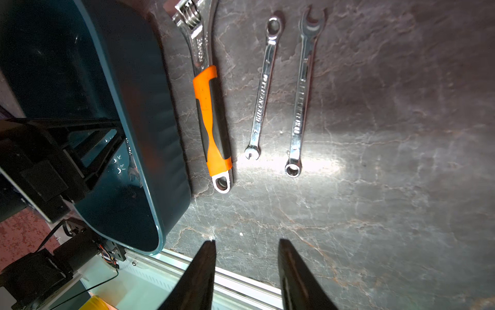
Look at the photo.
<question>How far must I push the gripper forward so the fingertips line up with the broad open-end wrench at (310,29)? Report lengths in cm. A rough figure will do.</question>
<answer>8</answer>
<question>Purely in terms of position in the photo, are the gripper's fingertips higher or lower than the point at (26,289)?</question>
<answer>higher</answer>
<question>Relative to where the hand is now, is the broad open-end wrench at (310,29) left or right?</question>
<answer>right</answer>
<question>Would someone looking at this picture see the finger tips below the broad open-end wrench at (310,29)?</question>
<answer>yes</answer>
